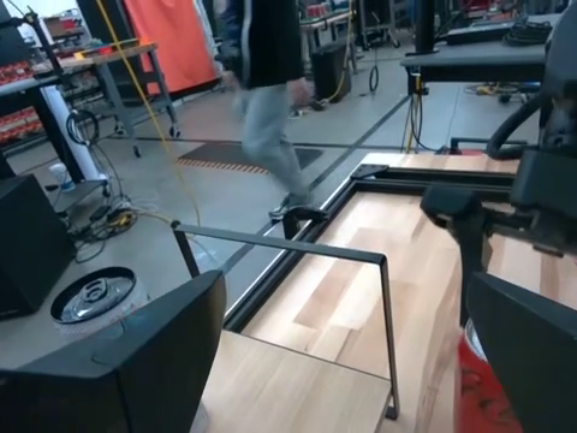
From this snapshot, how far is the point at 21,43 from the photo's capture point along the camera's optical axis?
2.820 metres

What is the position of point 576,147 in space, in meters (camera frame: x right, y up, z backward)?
(0.185, 0.044, -0.237)

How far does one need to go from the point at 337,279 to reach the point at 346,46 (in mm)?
4763

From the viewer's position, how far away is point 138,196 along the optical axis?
10.663 feet

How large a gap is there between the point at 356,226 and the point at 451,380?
31.0cm

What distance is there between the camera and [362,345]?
0.426 metres

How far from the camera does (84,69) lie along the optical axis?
3.531 metres

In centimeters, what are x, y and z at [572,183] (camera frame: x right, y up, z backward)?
(16.7, 1.9, -21.7)

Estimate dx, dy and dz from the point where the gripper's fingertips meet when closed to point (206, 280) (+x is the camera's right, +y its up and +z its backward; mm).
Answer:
(-37, 4, 11)

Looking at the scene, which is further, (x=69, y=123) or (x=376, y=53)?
(x=376, y=53)

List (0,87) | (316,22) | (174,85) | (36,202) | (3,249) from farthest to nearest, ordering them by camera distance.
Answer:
(174,85), (316,22), (0,87), (36,202), (3,249)

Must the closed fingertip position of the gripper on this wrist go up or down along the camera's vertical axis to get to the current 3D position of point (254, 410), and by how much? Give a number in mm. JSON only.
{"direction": "down", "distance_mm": 147}

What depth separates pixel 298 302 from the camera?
0.508m

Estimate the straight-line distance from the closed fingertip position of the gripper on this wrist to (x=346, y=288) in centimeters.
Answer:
41.5

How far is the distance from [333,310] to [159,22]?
546.9cm

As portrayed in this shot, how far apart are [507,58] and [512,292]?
0.998 m

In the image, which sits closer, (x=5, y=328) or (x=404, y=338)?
(x=404, y=338)

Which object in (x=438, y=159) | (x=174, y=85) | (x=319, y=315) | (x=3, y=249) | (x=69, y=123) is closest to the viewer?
(x=319, y=315)

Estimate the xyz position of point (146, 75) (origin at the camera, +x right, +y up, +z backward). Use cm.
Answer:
(-155.6, 155.1, -437.9)

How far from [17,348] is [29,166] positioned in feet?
8.812

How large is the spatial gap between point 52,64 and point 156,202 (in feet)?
4.021

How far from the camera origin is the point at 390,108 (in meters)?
4.050

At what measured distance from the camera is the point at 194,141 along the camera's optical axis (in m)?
4.282

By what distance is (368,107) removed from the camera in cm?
423.6

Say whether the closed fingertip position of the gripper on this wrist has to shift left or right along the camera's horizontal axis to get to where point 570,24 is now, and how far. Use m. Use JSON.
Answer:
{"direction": "right", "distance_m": 0.146}

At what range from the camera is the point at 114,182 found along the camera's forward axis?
11.839 ft

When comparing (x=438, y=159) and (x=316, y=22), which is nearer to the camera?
(x=438, y=159)
